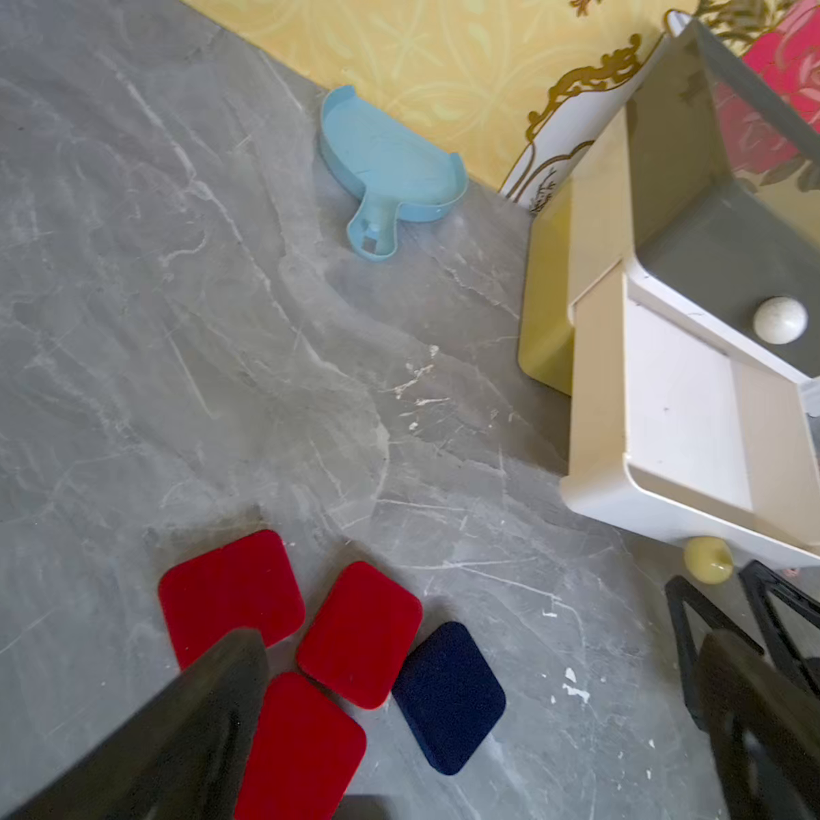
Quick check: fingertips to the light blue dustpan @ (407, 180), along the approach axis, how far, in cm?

~41.4 cm

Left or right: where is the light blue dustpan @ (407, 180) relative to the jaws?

Left

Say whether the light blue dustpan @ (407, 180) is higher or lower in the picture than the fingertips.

Higher

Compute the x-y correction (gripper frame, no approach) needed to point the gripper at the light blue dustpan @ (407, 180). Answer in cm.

Left: 6.2 cm, then up: 6.3 cm

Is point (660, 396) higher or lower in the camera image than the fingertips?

Higher

